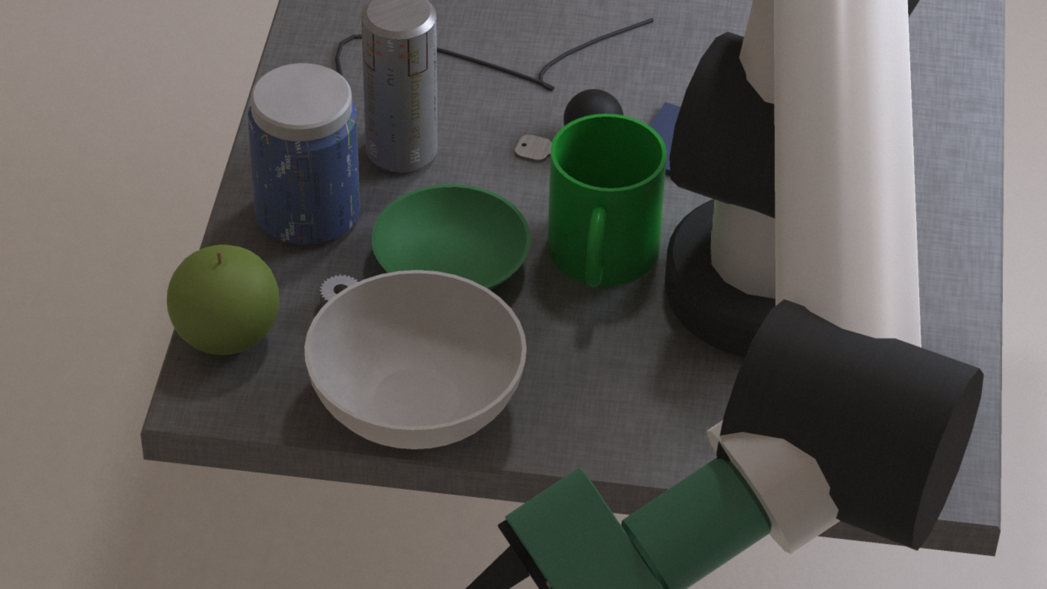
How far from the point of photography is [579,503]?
1482mm

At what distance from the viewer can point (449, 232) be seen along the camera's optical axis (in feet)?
6.235

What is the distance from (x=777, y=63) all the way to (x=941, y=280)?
1.032ft

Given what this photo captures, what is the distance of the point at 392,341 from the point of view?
1.811 m

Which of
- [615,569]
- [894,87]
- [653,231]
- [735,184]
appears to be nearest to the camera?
[615,569]

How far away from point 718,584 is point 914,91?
623 mm

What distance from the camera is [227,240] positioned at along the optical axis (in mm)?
1896

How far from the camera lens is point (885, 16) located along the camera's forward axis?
161.7cm

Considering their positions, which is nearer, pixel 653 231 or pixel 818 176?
pixel 818 176

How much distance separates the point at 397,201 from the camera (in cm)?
189.1

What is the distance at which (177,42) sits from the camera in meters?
3.008

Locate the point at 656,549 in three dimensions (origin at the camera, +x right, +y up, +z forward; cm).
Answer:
(7.4, -14.2, 146.8)

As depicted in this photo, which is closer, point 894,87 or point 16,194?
point 894,87

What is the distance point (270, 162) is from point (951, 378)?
57.8 centimetres

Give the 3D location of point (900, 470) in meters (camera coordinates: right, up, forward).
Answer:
(0.205, -0.096, 1.441)

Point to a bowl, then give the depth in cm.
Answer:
[415, 357], 181.0 cm

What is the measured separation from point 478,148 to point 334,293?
19.8cm

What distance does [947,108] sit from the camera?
2.012 metres
